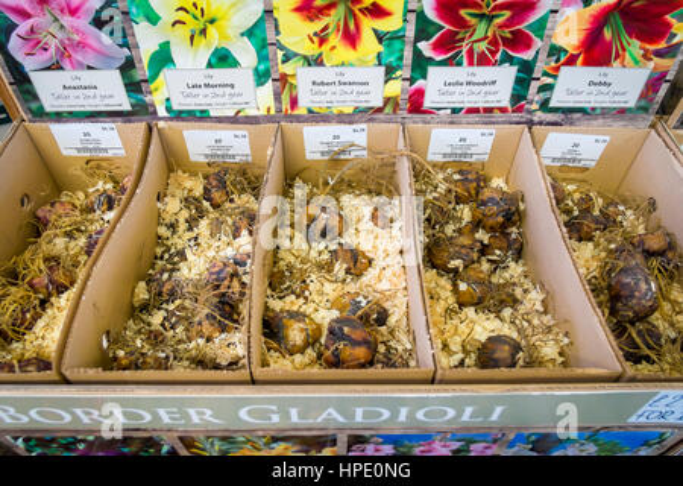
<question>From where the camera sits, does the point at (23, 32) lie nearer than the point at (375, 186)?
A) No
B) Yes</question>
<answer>B) Yes</answer>
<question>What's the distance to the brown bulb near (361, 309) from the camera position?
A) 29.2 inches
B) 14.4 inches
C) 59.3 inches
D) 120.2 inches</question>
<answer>A) 29.2 inches</answer>
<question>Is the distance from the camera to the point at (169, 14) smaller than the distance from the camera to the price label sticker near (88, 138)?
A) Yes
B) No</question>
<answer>A) Yes</answer>
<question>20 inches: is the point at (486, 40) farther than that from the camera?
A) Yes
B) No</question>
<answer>A) Yes</answer>
